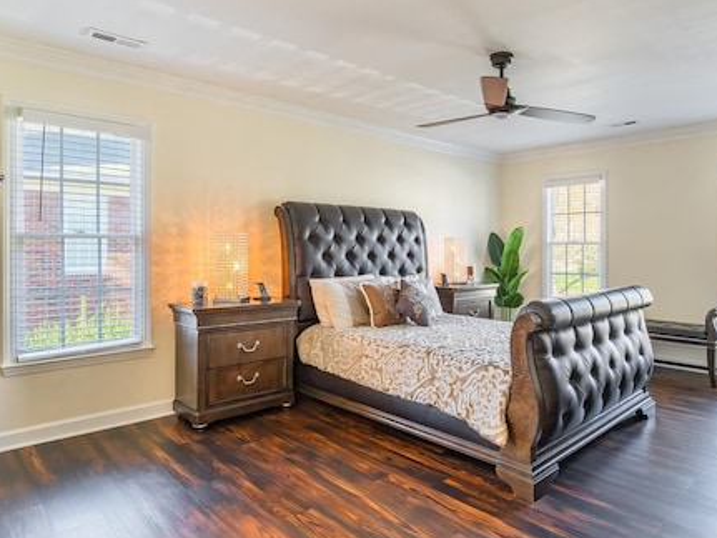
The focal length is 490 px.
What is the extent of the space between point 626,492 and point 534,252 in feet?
13.9

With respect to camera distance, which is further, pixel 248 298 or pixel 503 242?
pixel 503 242

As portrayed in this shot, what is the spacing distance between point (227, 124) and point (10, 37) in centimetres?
144

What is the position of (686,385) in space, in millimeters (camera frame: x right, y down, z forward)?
(3139, 1116, 4291)

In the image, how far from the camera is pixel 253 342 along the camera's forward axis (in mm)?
3950

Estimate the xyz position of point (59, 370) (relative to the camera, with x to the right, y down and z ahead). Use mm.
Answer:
(-2030, 700, 3672)

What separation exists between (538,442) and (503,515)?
16.6 inches

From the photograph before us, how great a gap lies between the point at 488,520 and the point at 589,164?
4.79 meters

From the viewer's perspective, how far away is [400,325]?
4.06 meters

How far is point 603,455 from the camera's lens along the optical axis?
2.91 meters

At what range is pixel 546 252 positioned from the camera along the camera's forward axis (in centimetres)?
620

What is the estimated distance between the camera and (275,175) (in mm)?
4606

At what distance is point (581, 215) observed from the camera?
5861 millimetres

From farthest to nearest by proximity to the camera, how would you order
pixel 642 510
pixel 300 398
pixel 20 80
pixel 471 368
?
1. pixel 300 398
2. pixel 20 80
3. pixel 471 368
4. pixel 642 510

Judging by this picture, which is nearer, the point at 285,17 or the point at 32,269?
the point at 285,17

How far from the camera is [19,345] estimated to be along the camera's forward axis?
353cm

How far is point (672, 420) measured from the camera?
3424 mm

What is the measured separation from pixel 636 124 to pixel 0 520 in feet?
19.0

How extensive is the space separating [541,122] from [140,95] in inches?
143

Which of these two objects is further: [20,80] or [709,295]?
[709,295]

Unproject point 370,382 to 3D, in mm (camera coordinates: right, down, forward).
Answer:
(100, 805, 3491)

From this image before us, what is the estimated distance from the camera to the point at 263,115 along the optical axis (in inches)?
178

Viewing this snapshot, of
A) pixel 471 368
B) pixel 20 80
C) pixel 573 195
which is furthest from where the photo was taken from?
pixel 573 195
